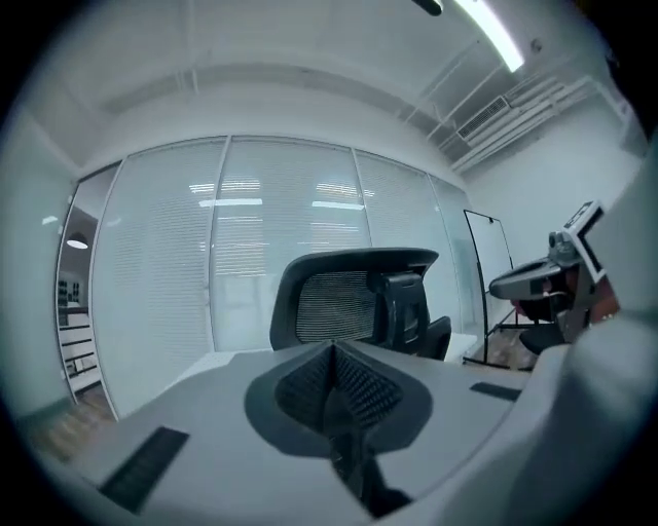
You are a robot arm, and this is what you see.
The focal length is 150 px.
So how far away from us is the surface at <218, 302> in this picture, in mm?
740mm
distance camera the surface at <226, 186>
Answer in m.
0.858m
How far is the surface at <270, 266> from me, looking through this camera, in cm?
87.9cm
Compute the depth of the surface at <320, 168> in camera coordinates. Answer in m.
1.106m
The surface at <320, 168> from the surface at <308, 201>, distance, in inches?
12.9in
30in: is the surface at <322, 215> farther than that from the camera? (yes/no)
yes
